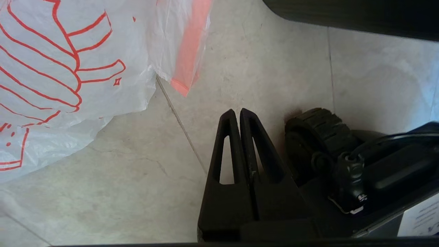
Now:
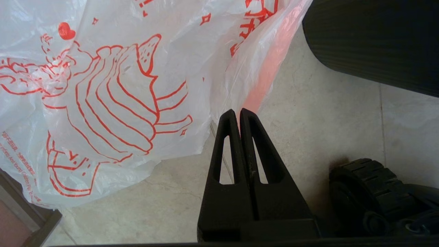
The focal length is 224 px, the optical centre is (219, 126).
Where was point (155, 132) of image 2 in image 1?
[80, 81]
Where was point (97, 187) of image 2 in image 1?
[30, 157]
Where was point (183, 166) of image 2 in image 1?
[134, 130]
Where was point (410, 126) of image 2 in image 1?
[355, 76]
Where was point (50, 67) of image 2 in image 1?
out of view
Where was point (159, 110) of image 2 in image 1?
[77, 51]
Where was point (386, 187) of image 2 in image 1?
[333, 130]
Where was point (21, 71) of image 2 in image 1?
out of view
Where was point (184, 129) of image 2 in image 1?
[117, 77]
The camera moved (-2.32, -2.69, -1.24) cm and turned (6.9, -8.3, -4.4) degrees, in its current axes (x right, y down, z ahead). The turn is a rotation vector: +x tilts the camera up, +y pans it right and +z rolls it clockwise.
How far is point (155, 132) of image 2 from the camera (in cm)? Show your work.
Match in image 1: (80, 81)
Lens distortion: small
With the camera's turn undone = (80, 81) rotated by (-6.9, 8.3, 4.4) degrees = (126, 102)
Parallax in y = 102 - 132 = -30 px
Pixels from centre = 102 - 126 = -24 px
Depth = (focal length · move down - pixels from centre · move ahead) / parallax = (224 · (-2.69) - (-24) · (-1.24)) / (-30) = (-602.56 - 29.76) / (-30) = -632.32 / (-30) = 21.1 cm
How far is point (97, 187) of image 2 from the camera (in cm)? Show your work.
Match in image 1: (30, 157)
Lens distortion: small
With the camera's turn undone = (30, 157) rotated by (-6.9, 8.3, 4.4) degrees = (74, 168)
Parallax in x = 74 - 97 = -23 px
Pixels from centre = 74 - 219 = -145 px
Depth = (focal length · move right - pixels from centre · move ahead) / parallax = (224 · (-2.32) - (-145) · (-1.24)) / (-23) = (-519.68 - 179.8) / (-23) = -699.48 / (-23) = 30.4 cm
